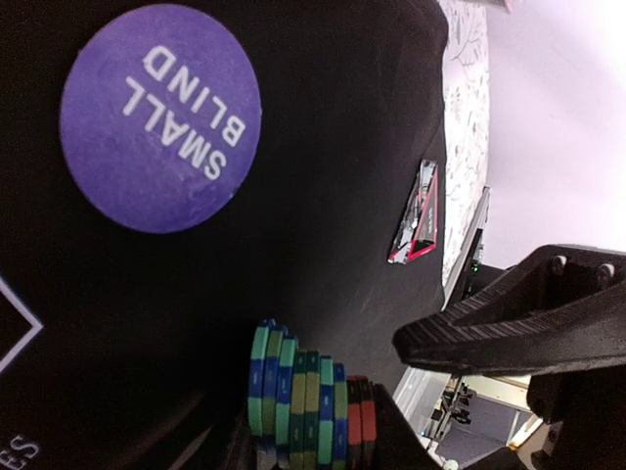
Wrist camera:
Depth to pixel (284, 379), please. Depth: 7.3 cm.
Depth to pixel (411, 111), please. Depth: 16.5 cm.
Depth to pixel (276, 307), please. Depth: 10.5 cm.
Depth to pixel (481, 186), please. Depth: 47.1 cm.
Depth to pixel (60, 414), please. Depth: 5.0 cm.
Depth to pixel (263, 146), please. Depth: 8.6 cm.
